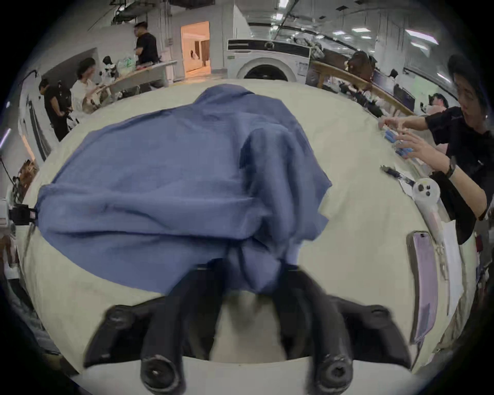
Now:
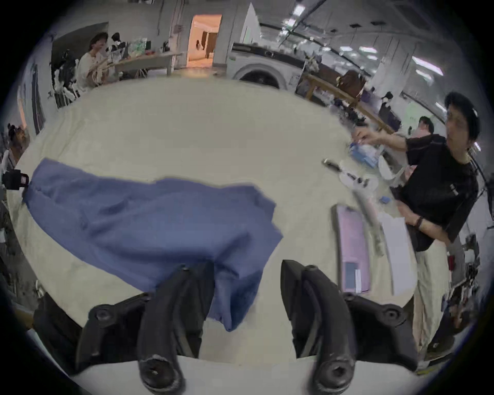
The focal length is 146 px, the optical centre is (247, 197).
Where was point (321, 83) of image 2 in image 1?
[332, 69]
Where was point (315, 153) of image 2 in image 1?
[370, 157]
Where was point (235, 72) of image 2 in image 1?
[237, 71]
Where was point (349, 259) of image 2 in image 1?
[423, 303]
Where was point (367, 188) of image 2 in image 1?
[430, 198]
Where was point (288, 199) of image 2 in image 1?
[368, 248]
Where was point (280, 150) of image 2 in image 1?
[334, 161]
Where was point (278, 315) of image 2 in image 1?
out of view
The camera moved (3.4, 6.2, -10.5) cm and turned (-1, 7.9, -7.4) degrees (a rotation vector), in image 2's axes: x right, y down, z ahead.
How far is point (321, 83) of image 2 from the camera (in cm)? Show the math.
In image 1: (332, 69)
Lens distortion: too large to triangulate
Estimated depth ≈ 83.2 cm
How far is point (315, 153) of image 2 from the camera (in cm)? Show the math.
In image 1: (370, 157)
Lens distortion: too large to triangulate
Estimated depth ≈ 33.9 cm
